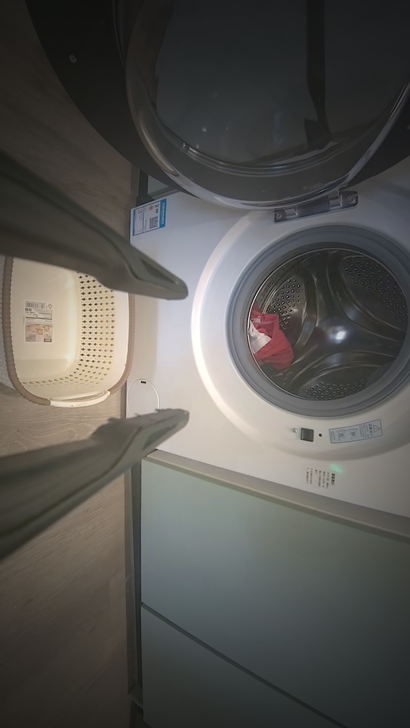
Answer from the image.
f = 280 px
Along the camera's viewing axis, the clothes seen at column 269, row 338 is 0.643 m out.
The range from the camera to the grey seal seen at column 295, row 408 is 0.504 m.
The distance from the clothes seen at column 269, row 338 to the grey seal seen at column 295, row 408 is 0.197 m.
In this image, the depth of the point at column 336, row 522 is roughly 0.461 m.
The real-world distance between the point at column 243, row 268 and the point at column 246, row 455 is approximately 0.365 m.
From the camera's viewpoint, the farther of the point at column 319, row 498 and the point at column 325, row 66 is the point at column 319, row 498.
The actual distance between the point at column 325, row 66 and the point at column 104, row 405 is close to 0.710 m.
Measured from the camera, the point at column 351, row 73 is 0.262 m away.
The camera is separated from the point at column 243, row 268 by 0.556 m.
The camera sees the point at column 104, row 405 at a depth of 0.701 m.
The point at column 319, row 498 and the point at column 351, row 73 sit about 0.567 m from each other.
